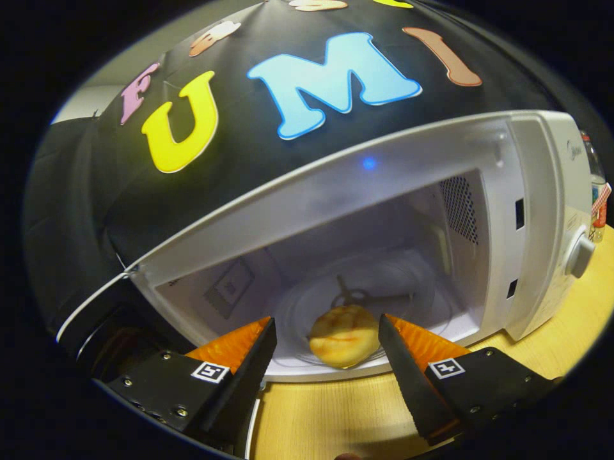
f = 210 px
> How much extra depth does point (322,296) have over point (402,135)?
8.7in
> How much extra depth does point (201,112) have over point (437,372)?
14.9in
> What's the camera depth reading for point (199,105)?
16.7in
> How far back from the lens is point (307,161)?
17.3in
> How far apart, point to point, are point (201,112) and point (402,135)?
23.0in
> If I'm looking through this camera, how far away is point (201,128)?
17.5in
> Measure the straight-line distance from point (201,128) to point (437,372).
25.3in
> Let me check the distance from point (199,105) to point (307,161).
15.1in
